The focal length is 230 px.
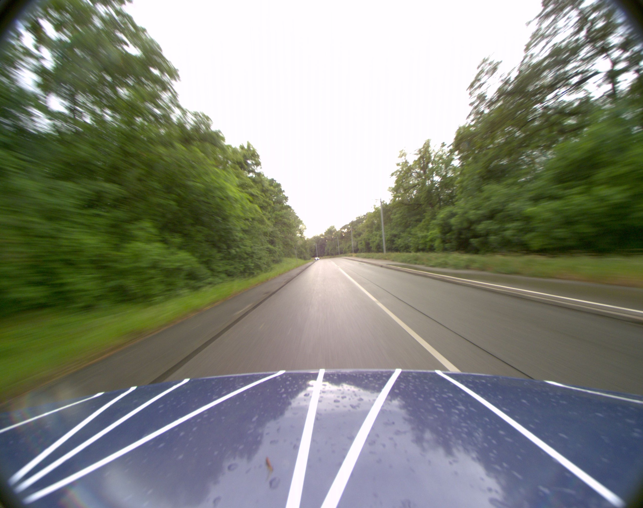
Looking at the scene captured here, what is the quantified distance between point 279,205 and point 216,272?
32099mm

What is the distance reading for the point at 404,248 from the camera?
35.2 metres

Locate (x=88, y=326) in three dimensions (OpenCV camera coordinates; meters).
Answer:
(-5.83, 1.74, 5.63)

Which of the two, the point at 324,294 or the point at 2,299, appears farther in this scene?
the point at 324,294

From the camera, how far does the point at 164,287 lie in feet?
26.2

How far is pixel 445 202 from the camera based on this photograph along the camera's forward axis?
2996 cm

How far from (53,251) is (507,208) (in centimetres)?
1873

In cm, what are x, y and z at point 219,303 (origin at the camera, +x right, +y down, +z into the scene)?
(-352, 160, 769)

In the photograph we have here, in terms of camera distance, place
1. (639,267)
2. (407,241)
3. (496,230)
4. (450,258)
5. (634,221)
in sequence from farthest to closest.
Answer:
1. (407,241)
2. (450,258)
3. (496,230)
4. (634,221)
5. (639,267)

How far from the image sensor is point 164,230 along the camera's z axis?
11723 millimetres

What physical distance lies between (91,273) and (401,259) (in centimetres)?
2185

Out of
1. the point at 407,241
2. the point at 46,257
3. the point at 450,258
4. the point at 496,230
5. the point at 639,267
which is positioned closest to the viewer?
the point at 46,257

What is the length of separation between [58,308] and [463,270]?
1670 cm

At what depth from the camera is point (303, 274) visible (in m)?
19.1

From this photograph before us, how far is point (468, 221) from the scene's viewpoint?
1667 centimetres

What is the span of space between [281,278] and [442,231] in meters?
14.5

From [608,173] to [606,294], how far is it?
5.10 meters

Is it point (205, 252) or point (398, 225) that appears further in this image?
point (398, 225)

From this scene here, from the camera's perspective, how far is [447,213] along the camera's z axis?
748 inches

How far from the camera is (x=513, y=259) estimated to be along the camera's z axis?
10.4 meters

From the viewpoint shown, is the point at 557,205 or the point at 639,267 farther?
the point at 557,205

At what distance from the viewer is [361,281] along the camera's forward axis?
13.0m

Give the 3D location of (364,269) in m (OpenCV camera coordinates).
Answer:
(3.96, 1.20, 21.67)
